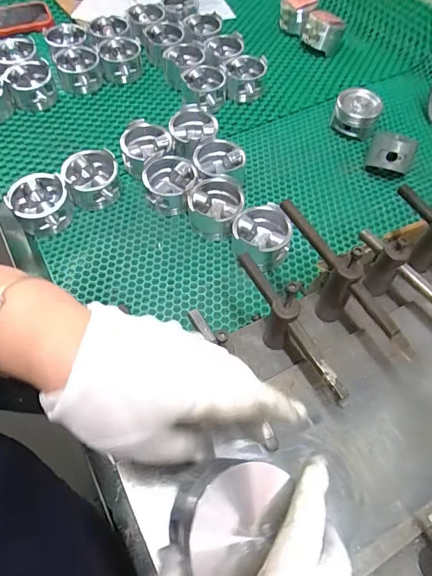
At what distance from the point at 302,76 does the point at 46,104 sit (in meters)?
0.506

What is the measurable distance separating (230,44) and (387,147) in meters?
0.396

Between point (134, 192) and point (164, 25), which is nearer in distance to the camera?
point (134, 192)

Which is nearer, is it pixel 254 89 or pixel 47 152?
pixel 47 152

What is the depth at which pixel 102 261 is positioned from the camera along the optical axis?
0.560 metres

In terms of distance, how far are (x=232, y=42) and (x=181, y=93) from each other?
6.24 inches

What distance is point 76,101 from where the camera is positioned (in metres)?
0.741

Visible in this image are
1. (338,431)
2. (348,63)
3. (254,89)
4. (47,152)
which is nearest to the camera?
(338,431)

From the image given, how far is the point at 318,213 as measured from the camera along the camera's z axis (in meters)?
0.629

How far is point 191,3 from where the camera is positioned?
87.8cm

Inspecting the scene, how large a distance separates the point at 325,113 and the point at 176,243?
40.7cm

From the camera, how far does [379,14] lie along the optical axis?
86.4 cm

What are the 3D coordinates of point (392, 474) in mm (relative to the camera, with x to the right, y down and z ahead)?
(135, 143, 308)

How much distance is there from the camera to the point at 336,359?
1.194 feet

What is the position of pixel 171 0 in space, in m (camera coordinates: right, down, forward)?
(-0.096, -0.625, 0.874)

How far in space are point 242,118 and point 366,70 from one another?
317 millimetres

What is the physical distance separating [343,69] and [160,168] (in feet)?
1.621

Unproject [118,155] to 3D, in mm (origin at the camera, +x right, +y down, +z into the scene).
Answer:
(-170, -230, 697)

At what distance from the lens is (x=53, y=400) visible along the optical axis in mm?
214

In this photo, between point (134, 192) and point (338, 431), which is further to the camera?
point (134, 192)

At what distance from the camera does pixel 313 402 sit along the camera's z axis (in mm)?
334

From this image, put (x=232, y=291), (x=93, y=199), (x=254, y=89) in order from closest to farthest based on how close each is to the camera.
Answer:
(x=232, y=291), (x=93, y=199), (x=254, y=89)

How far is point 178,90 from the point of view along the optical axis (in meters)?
0.764
